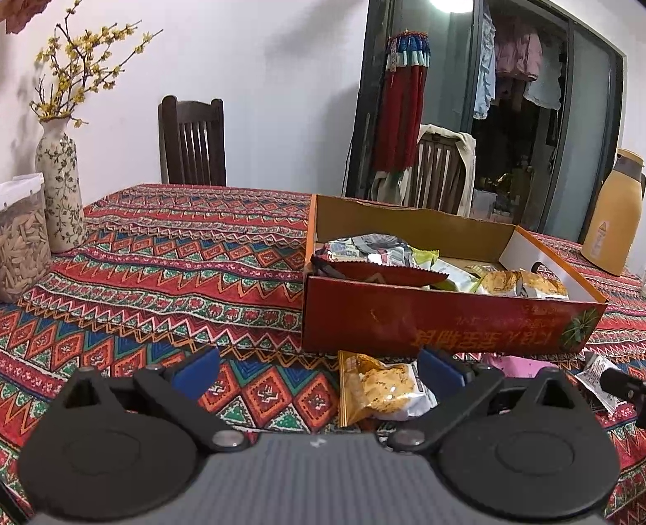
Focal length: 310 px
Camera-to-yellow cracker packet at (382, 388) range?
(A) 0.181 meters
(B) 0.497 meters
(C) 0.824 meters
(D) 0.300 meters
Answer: (A)
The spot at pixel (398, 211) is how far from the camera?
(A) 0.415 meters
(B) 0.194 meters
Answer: (A)
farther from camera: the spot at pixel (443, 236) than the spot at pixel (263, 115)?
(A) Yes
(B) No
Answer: (B)
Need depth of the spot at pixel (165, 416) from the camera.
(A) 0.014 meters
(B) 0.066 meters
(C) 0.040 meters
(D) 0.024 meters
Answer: (B)
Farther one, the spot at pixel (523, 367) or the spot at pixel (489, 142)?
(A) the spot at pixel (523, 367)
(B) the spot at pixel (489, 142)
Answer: (B)
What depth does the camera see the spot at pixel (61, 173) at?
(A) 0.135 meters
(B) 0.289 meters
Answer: (B)
